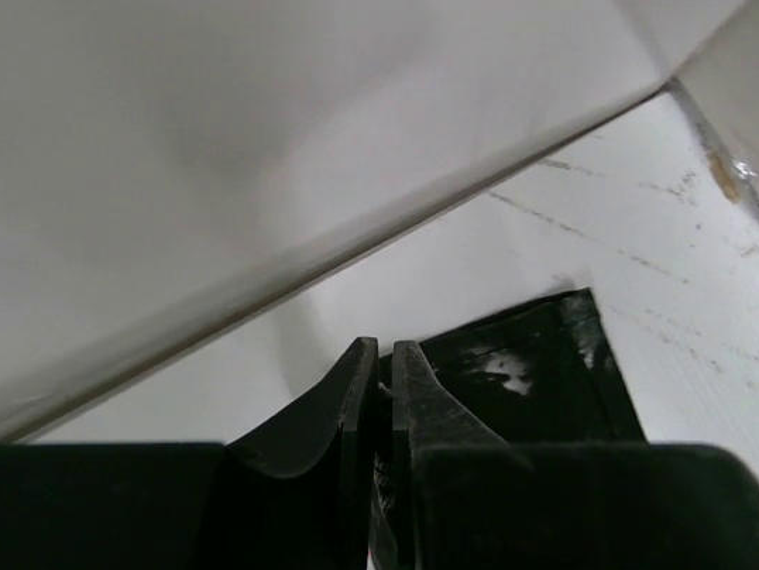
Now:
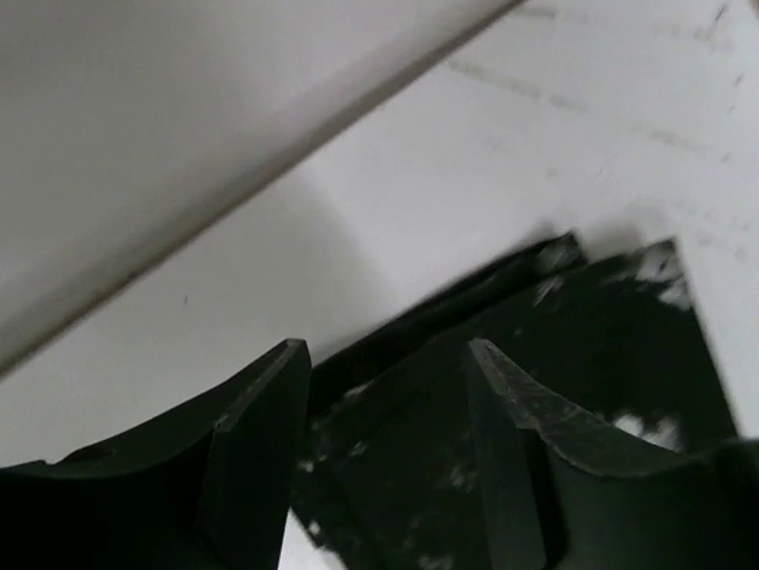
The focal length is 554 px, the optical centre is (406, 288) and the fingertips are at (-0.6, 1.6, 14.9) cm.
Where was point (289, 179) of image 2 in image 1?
[368, 259]
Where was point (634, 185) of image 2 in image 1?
[618, 292]
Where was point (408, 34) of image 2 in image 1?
[462, 170]
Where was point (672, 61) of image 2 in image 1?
[651, 207]
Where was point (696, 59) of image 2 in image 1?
[669, 208]
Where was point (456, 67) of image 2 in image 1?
[494, 195]
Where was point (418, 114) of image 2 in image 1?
[464, 225]
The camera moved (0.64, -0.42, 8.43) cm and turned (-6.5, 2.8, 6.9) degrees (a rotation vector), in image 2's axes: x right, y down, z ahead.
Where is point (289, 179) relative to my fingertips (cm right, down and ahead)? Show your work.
In image 1: (368, 259)
Lens distortion: small
Without the rotation = (368, 259) rotated by (6.5, -2.8, -6.9) degrees = (333, 202)
Disparity in x = 333 - 289 = 44 px
Pixels from centre = 333 - 406 = -73 px
Depth = (focal length * move right - pixels from centre * move ahead) / disparity = (554 * 0.64 - (-73) * 8.43) / 44 = (354.56 - (-615.39)) / 44 = 969.95 / 44 = 22.0 cm
Right of the camera = (x - centre x) * depth / focal length = (289 - 406) * 22.0 / 554 = -4.6 cm
Down from the camera = (y - centre y) * depth / focal length = (179 - 288) * 22.0 / 554 = -4.3 cm
Offset = (right, down, depth) - fingertips = (-4.6, -4.3, 22.0) - (-0.6, 1.6, 14.9) = (-4.0, -5.9, 7.1) cm
Between the fingers? no
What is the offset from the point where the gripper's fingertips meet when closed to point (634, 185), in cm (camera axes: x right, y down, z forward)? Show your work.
In image 1: (618, 292)
Lens distortion: small
Without the rotation = (618, 292) rotated by (6.5, -2.8, -6.9) degrees = (584, 206)
Disparity in x = 584 - 634 = -50 px
Pixels from centre = 584 - 406 = 178 px
Depth = (focal length * move right - pixels from centre * move ahead) / disparity = (554 * 0.64 - 178 * 8.43) / (-50) = (354.56 - 1500.54) / (-50) = -1145.98 / (-50) = 22.9 cm
Right of the camera = (x - centre x) * depth / focal length = (634 - 406) * 22.9 / 554 = 9.4 cm
Down from the camera = (y - centre y) * depth / focal length = (185 - 288) * 22.9 / 554 = -4.3 cm
Offset = (right, down, depth) - fingertips = (9.4, -4.3, 22.9) - (-0.6, 1.6, 14.9) = (10.0, -5.9, 8.0) cm
Between the fingers? no
